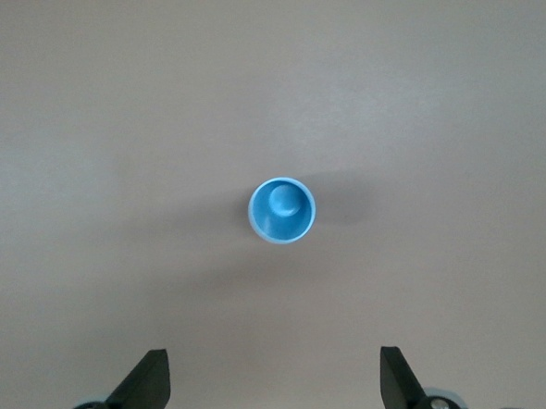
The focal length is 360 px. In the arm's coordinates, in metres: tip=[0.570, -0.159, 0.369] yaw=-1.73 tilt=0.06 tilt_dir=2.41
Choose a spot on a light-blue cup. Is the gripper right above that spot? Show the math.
Light-blue cup: pixel (282, 208)
Spot straight below the gripper: (295, 230)
Offset right in the image ≈ -0.021 m
Offset up in the image ≈ 0.021 m
Image right, in the arm's axes = (cos(yaw), sin(yaw)) = (cos(-1.73), sin(-1.73)) = (-0.159, -0.987)
Image up, in the arm's axes = (-sin(yaw), cos(yaw)) = (0.987, -0.159)
Move = offset right × image right + offset up × image up = -0.021 × (-0.159, -0.987) + 0.021 × (0.987, -0.159) = (0.024, 0.017) m
Target = tip + move = (0.570, -0.159) + (0.024, 0.017) = (0.594, -0.142) m
Distance to move = √(0.024² + 0.017²) = 0.029 m
Lined up (within 0.02 m)? 0.029 ≥ 0.02, so no
